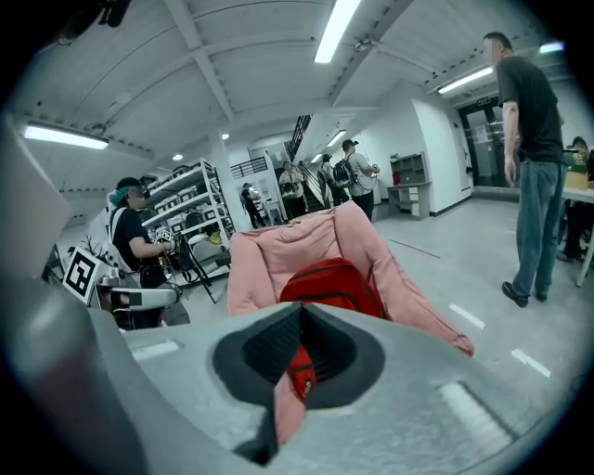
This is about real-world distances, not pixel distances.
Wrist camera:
The estimated distance from point [204, 121] to point [405, 255] is thirteen feet.
The segment joining point [386, 170] and point [211, 198] has a length of thirteen feet.
The distance separating point [406, 324] and point [366, 164] is roughly seven feet.
The depth of point [204, 121] is six feet.
Measured from the camera, point [366, 164] is six feet away.
Relative to the camera, point [386, 170] sits at a depth of ten feet.
